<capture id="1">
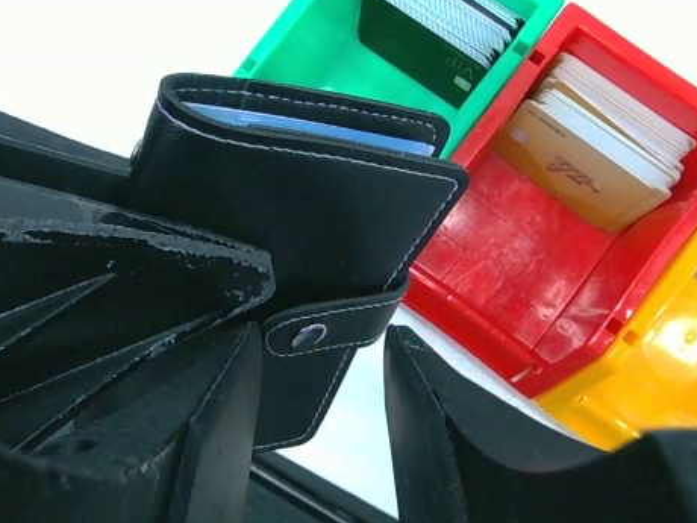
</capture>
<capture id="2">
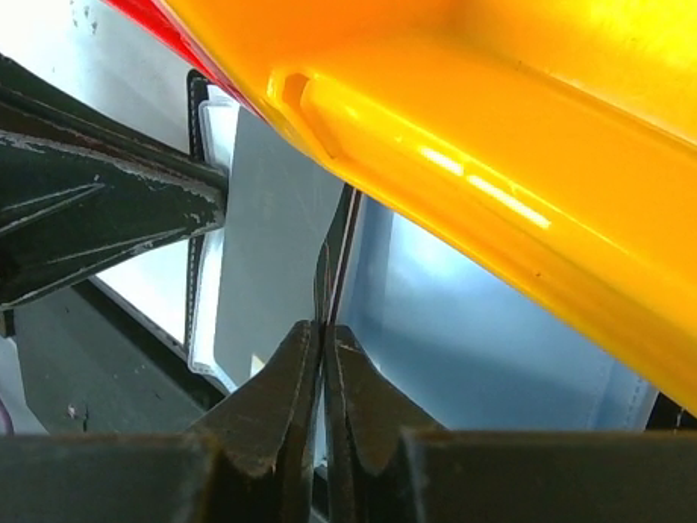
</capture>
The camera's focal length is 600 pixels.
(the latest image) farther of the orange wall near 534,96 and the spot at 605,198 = The orange wall near 534,96
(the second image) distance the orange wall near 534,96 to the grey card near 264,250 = 9.6 centimetres
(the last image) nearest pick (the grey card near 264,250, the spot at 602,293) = The spot at 602,293
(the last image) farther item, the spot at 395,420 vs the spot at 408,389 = The spot at 408,389
